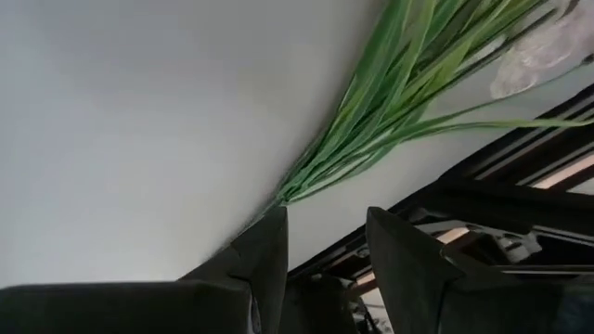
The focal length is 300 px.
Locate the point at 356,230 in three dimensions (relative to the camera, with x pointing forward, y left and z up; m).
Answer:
(0.231, -0.044, -0.047)

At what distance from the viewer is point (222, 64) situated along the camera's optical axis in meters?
0.117

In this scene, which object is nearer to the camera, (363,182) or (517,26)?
(517,26)

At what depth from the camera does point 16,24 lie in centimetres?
9.3

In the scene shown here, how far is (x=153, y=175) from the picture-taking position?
14.9cm

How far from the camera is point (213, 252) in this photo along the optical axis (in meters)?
0.212

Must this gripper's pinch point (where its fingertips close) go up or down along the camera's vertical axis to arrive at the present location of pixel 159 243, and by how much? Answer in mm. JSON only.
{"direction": "down", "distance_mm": 28}

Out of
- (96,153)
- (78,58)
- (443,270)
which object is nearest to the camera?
(443,270)

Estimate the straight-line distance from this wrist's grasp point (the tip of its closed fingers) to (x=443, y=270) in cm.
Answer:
5.1

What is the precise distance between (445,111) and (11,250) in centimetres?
25.2

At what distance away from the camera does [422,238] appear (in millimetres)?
78

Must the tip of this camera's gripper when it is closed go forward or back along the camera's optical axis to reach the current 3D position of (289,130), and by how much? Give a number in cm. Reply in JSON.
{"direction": "forward", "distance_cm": 3.9}

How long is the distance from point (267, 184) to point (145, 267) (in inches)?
4.38

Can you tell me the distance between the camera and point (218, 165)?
0.506 feet

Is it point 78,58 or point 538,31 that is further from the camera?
point 538,31

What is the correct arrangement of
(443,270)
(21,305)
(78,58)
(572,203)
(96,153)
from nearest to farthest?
(21,305)
(443,270)
(78,58)
(96,153)
(572,203)

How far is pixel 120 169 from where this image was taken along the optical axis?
14.2cm

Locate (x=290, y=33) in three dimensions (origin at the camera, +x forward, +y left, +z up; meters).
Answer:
(0.115, 0.004, 0.052)

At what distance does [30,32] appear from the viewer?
9.5 centimetres

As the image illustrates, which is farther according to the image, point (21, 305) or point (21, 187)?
point (21, 187)

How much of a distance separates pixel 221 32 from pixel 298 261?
0.601 ft

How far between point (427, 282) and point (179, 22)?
10.9cm

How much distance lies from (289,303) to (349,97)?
0.161 meters

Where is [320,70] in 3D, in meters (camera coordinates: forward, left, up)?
(0.129, -0.009, 0.043)

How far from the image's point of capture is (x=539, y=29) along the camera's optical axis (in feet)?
0.467

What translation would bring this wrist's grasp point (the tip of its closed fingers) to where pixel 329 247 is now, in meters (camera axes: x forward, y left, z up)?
(0.130, -0.014, -0.042)

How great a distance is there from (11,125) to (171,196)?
0.231 ft
